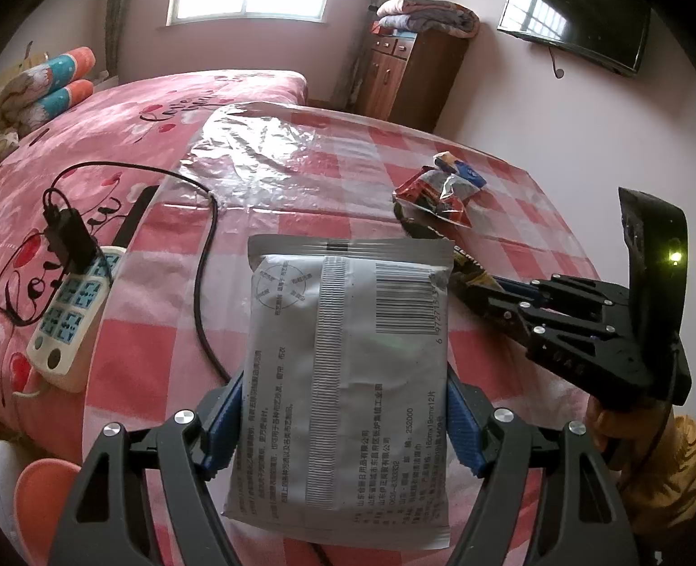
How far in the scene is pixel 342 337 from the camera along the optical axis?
9.5cm

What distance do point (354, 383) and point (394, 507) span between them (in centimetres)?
4.8

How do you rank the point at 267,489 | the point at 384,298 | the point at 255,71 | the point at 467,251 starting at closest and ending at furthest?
the point at 267,489, the point at 384,298, the point at 467,251, the point at 255,71

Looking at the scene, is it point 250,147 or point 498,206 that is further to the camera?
point 498,206

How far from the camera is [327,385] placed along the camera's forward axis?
3.46 inches

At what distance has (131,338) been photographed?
0.394 feet

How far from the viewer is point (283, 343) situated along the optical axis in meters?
0.095

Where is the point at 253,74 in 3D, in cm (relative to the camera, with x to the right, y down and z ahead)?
(-46.2, -103.3, 102.3)

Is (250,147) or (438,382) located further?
(250,147)

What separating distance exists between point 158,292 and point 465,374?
0.201 m

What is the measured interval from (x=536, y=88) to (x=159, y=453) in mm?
1277

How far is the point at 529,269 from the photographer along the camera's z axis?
0.837 feet

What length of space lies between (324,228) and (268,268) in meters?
0.106

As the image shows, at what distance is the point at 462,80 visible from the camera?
3.652 feet

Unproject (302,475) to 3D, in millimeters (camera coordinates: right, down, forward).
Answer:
(-15, 63, 74)

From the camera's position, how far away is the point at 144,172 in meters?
0.368

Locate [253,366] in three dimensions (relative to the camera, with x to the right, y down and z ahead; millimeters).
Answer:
(-34, 29, 91)

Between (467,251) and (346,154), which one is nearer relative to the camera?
(467,251)

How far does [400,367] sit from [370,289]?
0.031 m

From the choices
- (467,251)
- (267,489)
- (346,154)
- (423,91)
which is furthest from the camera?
(423,91)

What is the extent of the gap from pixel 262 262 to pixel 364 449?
0.083m

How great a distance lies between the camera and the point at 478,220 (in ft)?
0.927

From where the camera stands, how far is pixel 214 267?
0.539ft
